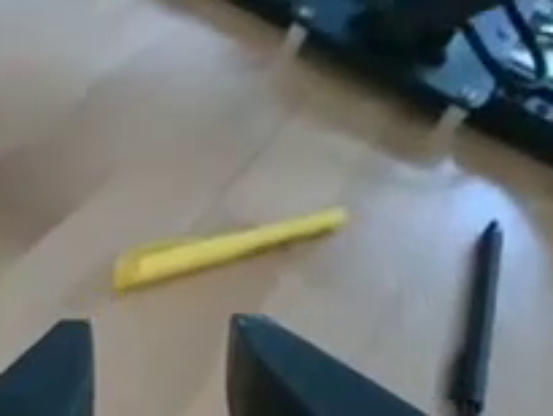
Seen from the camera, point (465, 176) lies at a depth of 546 mm.
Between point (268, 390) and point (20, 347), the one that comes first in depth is point (268, 390).
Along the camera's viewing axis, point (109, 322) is 358 mm out.
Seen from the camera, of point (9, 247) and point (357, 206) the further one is point (357, 206).
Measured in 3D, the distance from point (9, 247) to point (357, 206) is 196 mm.
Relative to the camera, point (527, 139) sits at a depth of 587 mm.
